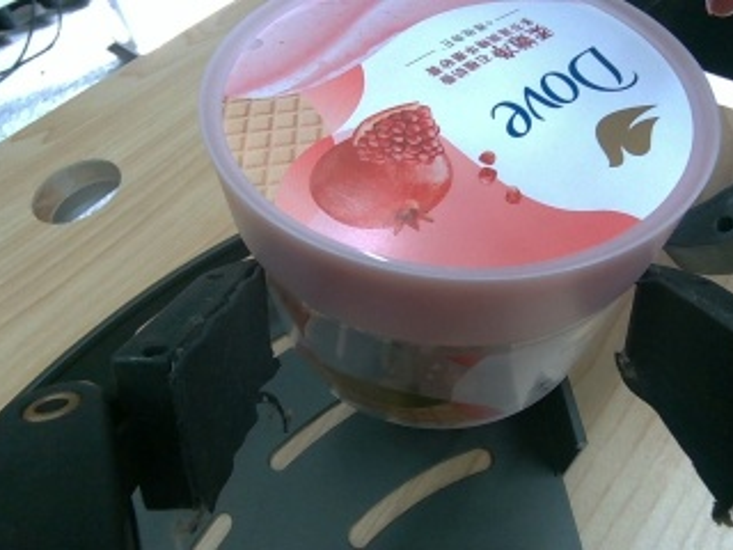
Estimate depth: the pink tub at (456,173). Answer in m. About 0.072 m.
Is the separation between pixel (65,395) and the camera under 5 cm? No.
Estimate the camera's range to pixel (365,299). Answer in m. About 0.069 m.
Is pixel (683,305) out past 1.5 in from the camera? Yes.
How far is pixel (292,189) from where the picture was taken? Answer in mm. About 73 mm.
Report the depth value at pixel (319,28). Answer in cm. About 9.2 cm.
